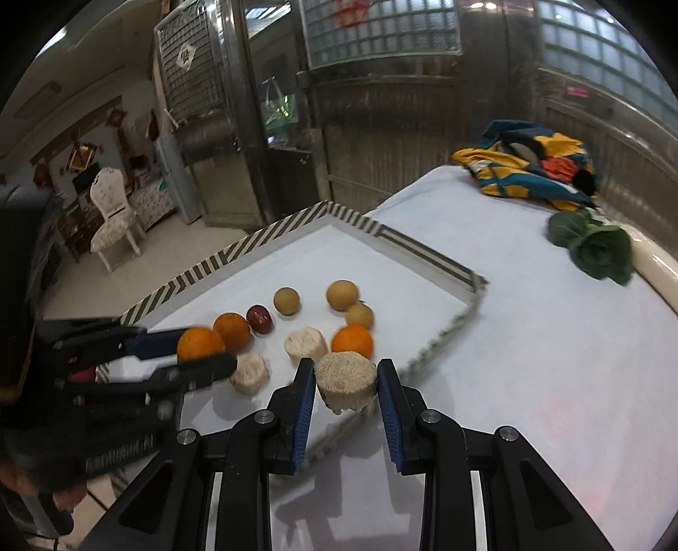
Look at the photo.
If the two objects were slid sideways until they lined up along the camera's line of sight, which would be blocked from view, the beige round chunk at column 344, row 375 or the orange at column 351, row 337?

The orange.

Looking at this photo directly, which side of the picture is the colourful cloth at column 535, row 159 on, right or left?

Right.

In a per-half count of items, which half's total, right or left, does the colourful cloth at column 535, row 159 add to?

Right.

